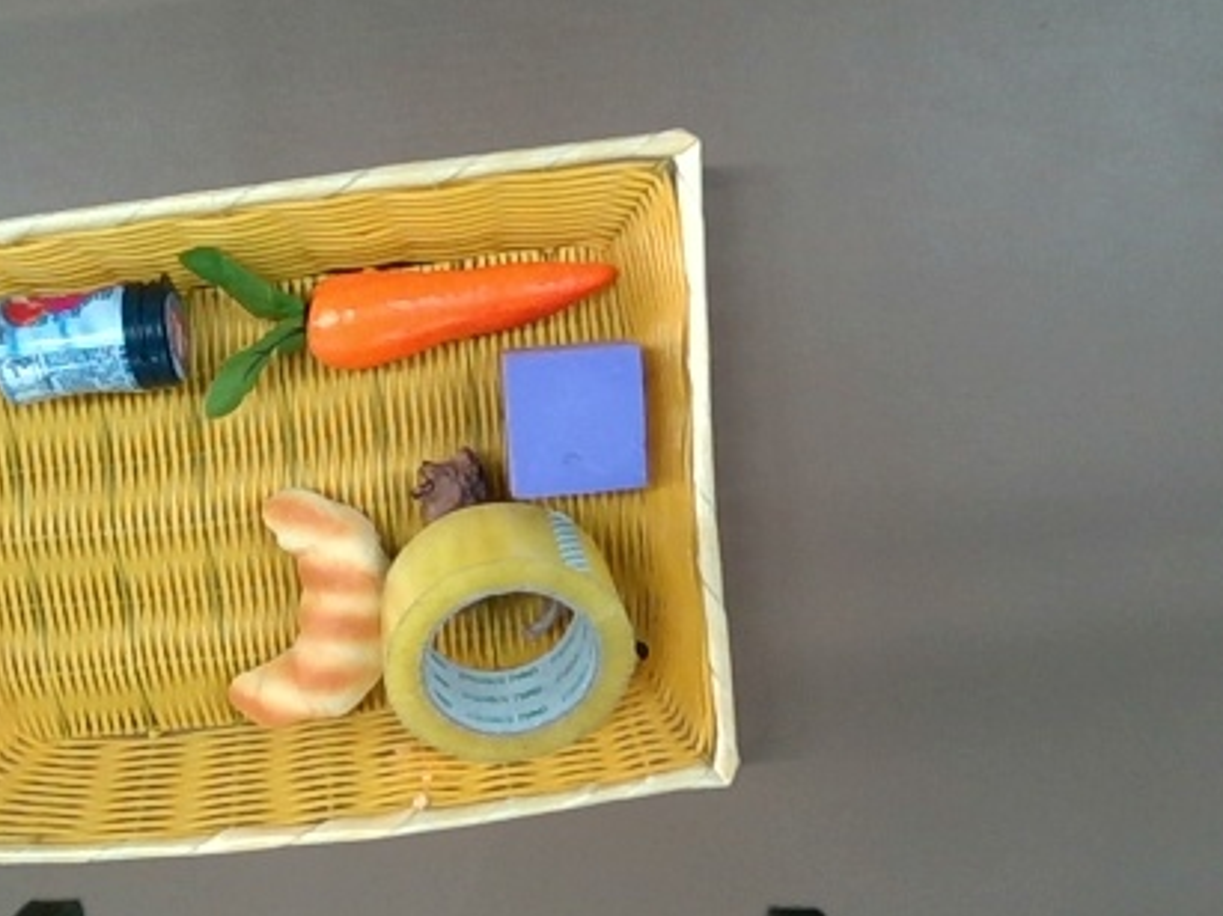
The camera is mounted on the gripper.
Operator: Is the purple block near (575,400)'s width under 3 centimeters?
Robot: nope
Operator: Is the tape near (501,548)'s width under 5.8 centimeters?
Robot: nope
Operator: From where this photo was taken, how far away is the small can near (105,340)? Give it in centimeters. Tell me briefly.
Robot: It's roughly 50.0 centimeters from the lens.
Operator: Depth to the purple block near (575,400), please. Give it in centimeters. Tell me briefly.
Robot: Maybe 49.6 centimeters.
